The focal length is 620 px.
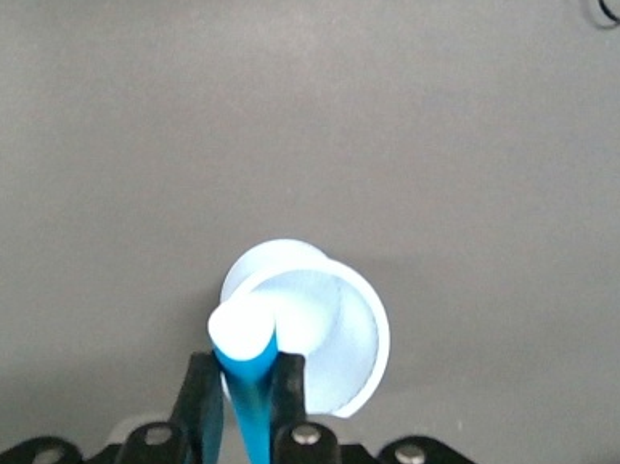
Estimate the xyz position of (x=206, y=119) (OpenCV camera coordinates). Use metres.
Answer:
(-0.067, -0.073, 0.395)

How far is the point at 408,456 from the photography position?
0.113 meters

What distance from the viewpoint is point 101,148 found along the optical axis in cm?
38.4

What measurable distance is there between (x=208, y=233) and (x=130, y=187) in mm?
58

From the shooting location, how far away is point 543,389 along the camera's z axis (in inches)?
18.08

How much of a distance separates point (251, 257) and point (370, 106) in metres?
0.128

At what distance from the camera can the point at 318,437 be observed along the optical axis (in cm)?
12.1

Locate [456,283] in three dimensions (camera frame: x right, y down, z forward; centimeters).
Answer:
(10.1, 3.5, 43.9)

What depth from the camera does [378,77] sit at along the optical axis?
0.414 meters

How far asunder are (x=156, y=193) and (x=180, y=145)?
35 mm

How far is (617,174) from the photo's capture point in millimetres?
455

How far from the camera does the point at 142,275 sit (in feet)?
1.301

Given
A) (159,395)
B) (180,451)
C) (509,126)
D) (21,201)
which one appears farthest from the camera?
(509,126)

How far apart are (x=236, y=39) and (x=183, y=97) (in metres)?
0.051

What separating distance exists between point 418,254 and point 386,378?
87 mm

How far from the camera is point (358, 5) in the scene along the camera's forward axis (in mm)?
407

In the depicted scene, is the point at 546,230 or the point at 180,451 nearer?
the point at 180,451

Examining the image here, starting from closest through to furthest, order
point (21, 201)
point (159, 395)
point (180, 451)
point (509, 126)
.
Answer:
point (180, 451)
point (21, 201)
point (159, 395)
point (509, 126)

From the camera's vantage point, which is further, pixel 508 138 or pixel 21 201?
pixel 508 138

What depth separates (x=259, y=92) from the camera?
1.312ft

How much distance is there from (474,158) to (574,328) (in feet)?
0.470

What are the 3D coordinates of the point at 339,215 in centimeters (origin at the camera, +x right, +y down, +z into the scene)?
(1.9, -1.1, 41.8)

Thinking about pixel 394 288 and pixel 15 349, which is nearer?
pixel 15 349
